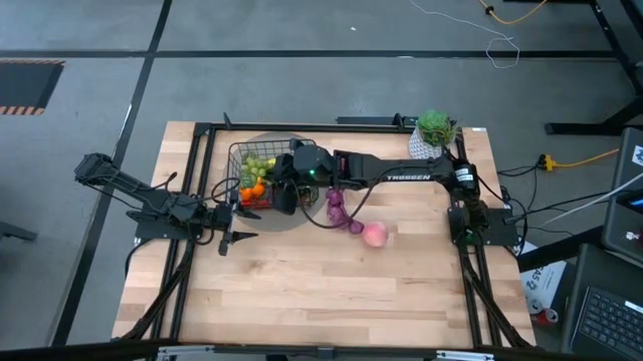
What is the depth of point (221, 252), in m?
0.839
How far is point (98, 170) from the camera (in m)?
0.828
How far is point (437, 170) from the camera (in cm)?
67.1
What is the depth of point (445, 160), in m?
0.676
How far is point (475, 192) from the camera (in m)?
0.704
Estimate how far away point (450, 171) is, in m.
0.669
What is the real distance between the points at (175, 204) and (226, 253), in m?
0.181
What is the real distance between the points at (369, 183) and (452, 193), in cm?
18.6
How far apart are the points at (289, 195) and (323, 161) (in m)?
0.142
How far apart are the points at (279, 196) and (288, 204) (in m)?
0.029
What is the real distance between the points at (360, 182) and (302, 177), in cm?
13.4
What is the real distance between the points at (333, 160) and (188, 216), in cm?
38.9
